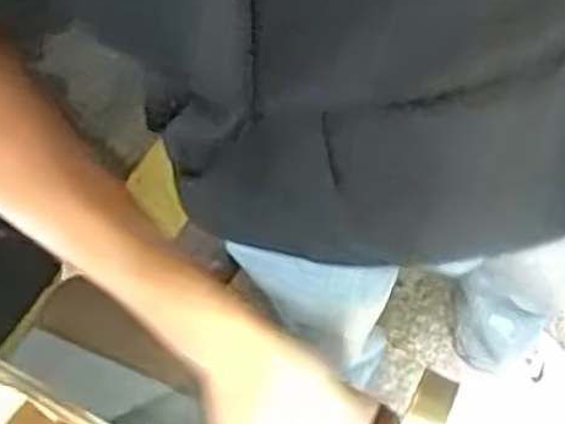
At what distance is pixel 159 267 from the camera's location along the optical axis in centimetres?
45.6

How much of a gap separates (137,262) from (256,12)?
0.556 feet

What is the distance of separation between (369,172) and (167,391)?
0.731 meters

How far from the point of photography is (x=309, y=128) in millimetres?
412

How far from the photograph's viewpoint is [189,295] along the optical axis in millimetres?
458

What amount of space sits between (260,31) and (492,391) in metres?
1.274

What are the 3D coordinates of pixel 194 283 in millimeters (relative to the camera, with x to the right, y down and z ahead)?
(-48, 41, 461)

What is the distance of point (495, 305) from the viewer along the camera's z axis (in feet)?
3.807

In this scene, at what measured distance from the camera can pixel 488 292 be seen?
44.25 inches

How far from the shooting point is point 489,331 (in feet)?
4.010

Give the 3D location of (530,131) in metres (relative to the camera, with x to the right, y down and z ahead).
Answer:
(0.134, -0.044, 0.429)

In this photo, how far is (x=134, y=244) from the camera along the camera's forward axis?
0.453 metres

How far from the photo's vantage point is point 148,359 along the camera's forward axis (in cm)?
117.4

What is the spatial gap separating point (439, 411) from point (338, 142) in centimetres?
44.7

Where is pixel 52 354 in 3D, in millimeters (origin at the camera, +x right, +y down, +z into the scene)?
(-300, 192, 1119)

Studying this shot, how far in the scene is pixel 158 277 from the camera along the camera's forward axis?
1.494 ft
